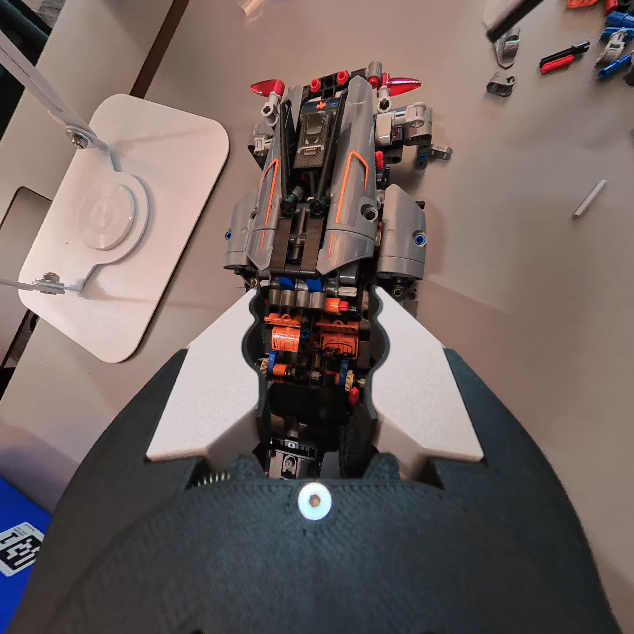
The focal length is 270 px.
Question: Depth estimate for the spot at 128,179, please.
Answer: 0.238 m from the camera.

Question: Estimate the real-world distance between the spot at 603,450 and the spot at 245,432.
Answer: Somewhere around 0.191 m.

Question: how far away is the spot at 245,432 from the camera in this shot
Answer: The camera is 0.068 m from the spot at 245,432.

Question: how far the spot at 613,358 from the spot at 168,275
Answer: Approximately 0.301 m.

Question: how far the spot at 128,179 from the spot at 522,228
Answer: The distance is about 0.311 m.

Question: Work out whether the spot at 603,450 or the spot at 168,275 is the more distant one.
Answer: The spot at 168,275, it's more distant.

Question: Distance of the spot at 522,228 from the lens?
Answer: I'd estimate 0.163 m.

